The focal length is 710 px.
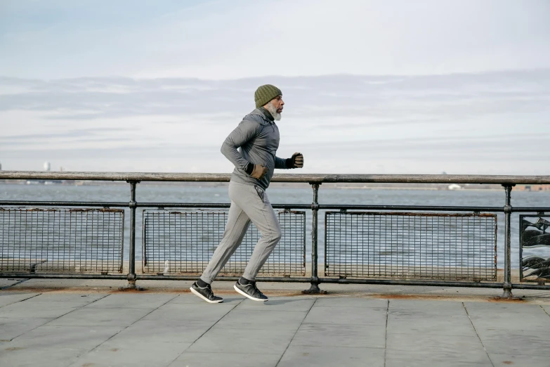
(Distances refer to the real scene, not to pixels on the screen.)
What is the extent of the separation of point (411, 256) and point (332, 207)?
0.98 m

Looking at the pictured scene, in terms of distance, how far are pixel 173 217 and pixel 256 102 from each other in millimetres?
1690

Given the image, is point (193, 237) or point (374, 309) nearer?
point (374, 309)

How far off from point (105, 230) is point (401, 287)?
11.0 ft

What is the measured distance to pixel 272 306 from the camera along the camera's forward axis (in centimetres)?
655

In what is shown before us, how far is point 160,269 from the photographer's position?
7.61 m

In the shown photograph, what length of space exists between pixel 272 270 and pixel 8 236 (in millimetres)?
2994

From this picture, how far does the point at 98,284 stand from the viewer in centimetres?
803

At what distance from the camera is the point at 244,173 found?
6527 mm

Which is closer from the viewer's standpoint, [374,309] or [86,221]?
[374,309]

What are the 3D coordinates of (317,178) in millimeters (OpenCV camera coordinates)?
(426, -46, 7152)

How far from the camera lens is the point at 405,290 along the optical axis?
768 centimetres

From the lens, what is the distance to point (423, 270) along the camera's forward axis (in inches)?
288

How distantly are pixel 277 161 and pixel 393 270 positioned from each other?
1706 millimetres

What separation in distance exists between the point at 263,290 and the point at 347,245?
1016 millimetres

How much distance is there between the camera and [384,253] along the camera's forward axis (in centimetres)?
734

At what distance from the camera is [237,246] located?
6742mm

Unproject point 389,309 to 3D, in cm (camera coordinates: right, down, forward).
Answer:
(102, 113, 632)

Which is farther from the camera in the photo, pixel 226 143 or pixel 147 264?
pixel 147 264

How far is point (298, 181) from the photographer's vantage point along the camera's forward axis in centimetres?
717

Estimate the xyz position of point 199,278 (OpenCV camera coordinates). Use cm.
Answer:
(-73, 92, 691)
